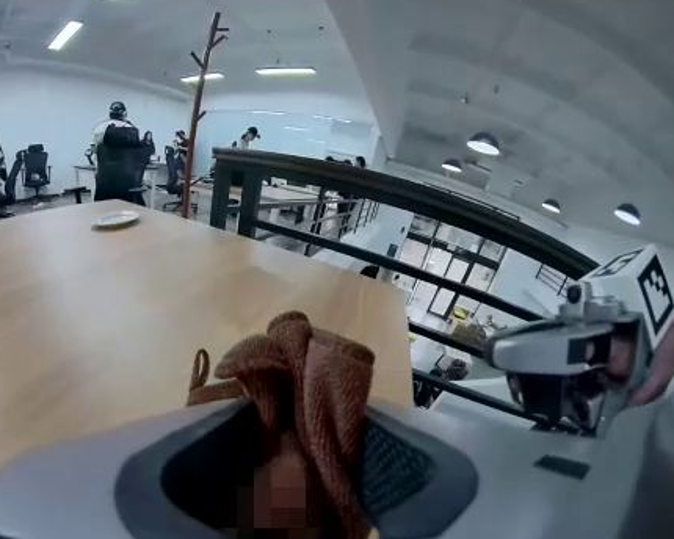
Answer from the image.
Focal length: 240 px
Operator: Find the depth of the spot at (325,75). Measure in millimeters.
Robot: 3861
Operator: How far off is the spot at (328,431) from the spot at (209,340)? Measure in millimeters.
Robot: 232
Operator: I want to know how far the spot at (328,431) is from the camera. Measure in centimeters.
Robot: 8.6
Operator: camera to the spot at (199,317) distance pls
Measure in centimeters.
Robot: 29.1
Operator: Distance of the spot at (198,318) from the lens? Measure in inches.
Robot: 11.3
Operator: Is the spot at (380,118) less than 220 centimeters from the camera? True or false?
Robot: False
